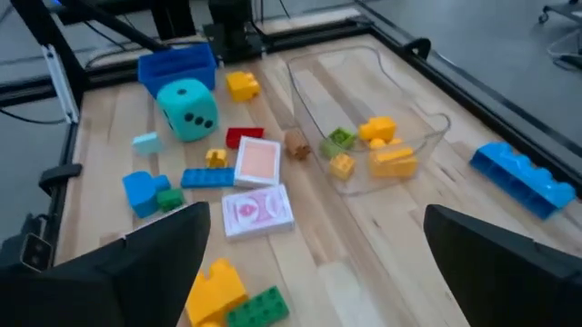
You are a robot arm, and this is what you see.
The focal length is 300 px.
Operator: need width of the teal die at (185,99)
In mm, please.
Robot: It's about 83 mm across.
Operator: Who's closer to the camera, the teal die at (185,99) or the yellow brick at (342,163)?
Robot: The nearer one is the yellow brick.
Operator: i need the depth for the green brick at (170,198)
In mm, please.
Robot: Its depth is about 412 mm.
